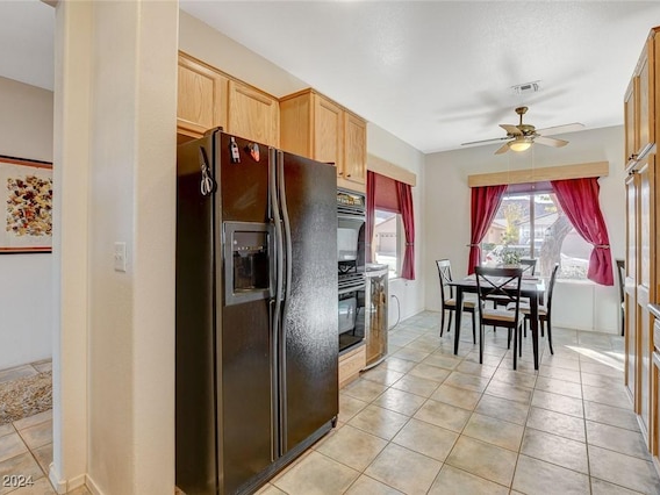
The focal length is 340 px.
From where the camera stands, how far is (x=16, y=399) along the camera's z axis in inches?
101

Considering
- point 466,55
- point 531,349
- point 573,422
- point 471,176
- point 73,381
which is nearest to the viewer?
point 73,381

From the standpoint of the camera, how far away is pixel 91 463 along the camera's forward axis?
68.1 inches

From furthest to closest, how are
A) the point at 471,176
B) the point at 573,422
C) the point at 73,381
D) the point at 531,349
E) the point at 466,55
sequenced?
1. the point at 471,176
2. the point at 531,349
3. the point at 466,55
4. the point at 573,422
5. the point at 73,381

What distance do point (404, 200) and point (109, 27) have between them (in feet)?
13.5

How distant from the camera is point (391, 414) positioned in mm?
2422

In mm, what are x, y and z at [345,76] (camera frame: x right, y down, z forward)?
(148, -1582, 3106)

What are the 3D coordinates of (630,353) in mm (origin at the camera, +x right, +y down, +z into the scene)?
(2107, 745, 2302)

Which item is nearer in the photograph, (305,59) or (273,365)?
(273,365)

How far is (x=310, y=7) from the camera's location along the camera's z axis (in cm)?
219

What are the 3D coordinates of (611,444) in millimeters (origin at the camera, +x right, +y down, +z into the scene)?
(1720, 1201, 2006)

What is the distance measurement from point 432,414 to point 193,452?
5.33ft

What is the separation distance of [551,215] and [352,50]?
12.7 ft

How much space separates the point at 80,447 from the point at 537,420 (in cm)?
277

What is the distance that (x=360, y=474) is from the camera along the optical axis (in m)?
1.80

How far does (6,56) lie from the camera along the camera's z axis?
2718 mm

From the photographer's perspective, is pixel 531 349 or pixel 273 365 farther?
pixel 531 349

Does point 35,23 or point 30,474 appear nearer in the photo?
point 30,474

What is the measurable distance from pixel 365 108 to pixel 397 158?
4.13ft

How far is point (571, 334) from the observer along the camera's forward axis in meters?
4.38

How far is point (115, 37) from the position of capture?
1528 millimetres

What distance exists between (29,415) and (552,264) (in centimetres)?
595

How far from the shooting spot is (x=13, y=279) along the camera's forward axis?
317cm
